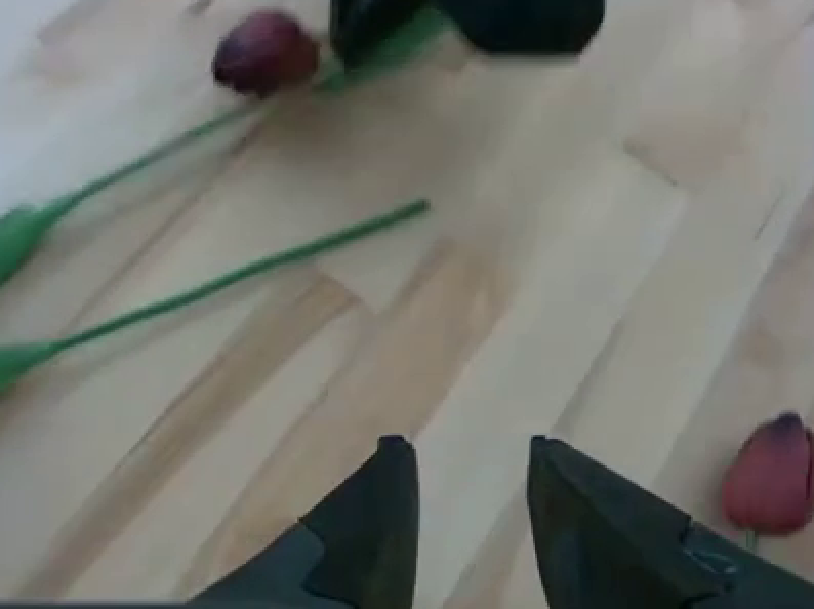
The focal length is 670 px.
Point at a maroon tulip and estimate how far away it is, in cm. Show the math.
Position in the image: (771, 478)
Edge pixels: (771, 421), (771, 534)
Size in the image = 534 - 421 = 113 px
Real size ≈ 4.3 cm
Distance from the camera = focal length × real size / size in the image = 670 × 4.3 / 113 = 25.5 cm
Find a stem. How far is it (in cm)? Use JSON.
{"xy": [417, 208], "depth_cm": 30.5}
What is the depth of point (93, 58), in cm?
31.6
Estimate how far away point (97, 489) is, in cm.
24.9
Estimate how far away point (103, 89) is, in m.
0.311
